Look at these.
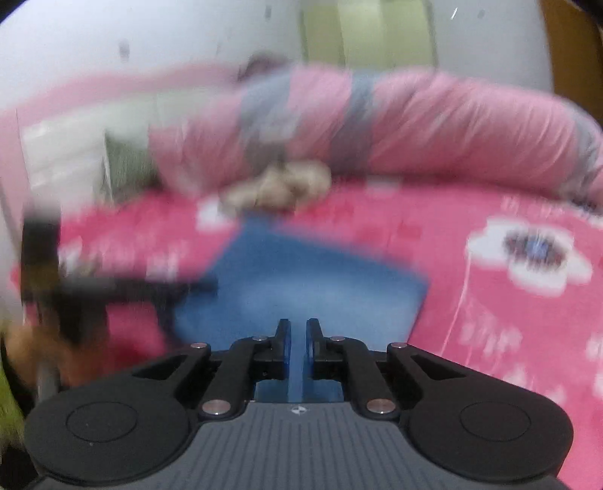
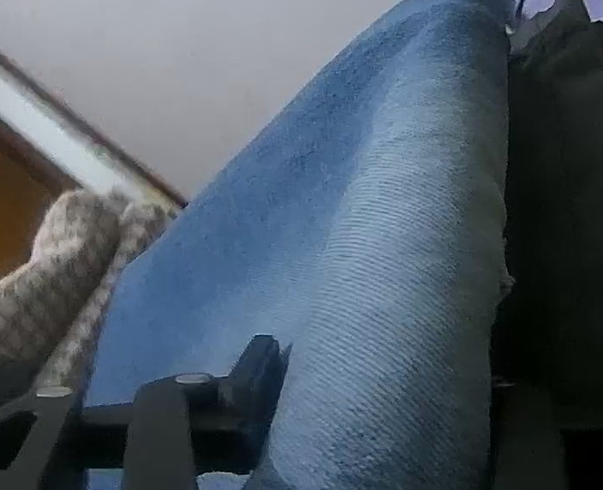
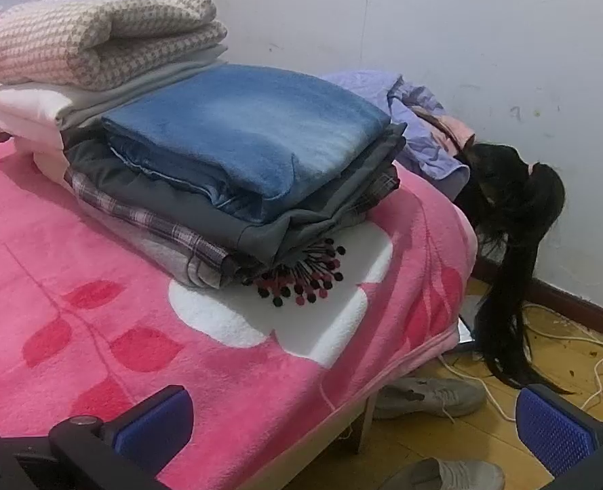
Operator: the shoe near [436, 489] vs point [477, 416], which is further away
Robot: point [477, 416]
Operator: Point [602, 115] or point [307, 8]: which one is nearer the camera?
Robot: point [602, 115]
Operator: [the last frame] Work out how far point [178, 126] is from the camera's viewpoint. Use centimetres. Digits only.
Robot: 42.7
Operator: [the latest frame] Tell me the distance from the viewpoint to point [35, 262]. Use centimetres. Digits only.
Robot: 42.0
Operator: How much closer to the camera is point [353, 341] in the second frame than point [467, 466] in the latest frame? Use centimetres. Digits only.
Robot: 64.2
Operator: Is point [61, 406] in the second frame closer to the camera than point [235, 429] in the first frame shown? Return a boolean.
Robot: False
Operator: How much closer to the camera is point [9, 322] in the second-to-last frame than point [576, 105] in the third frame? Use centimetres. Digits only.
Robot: 72.4
